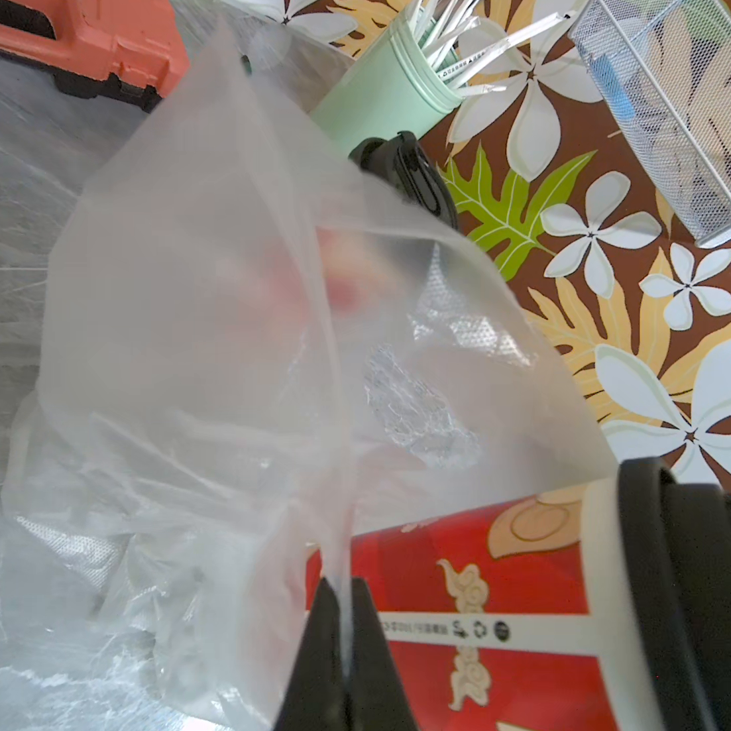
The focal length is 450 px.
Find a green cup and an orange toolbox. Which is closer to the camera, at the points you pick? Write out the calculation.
Green cup: pixel (388, 97), depth ≈ 45.8 cm
Orange toolbox: pixel (83, 16), depth ≈ 29.0 cm
Comparison: 29.0 < 45.8
Closer to the camera: orange toolbox
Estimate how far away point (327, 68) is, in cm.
61.5
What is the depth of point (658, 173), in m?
0.455
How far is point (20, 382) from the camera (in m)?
0.253
